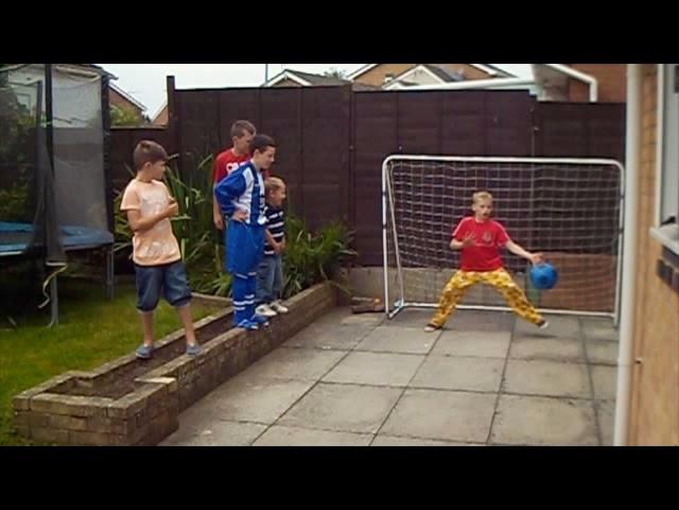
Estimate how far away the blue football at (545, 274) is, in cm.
574.4
